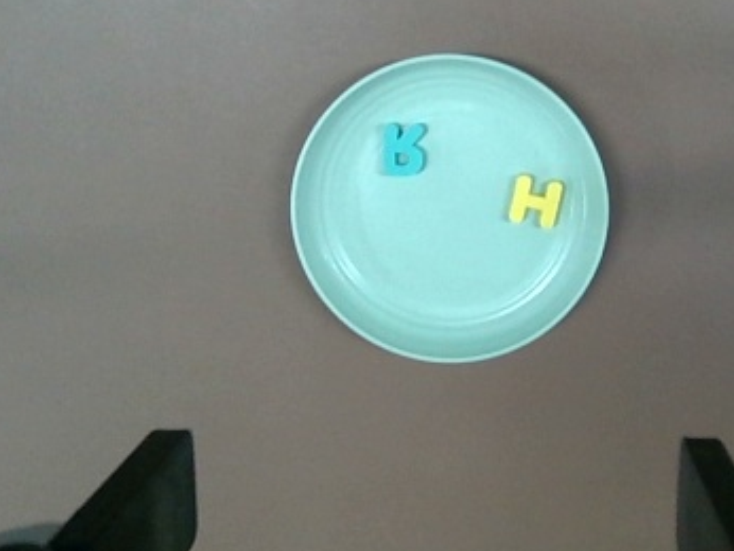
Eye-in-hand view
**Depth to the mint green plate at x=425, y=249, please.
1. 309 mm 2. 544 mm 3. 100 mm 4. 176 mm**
2. 544 mm

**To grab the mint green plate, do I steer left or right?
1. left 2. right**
1. left

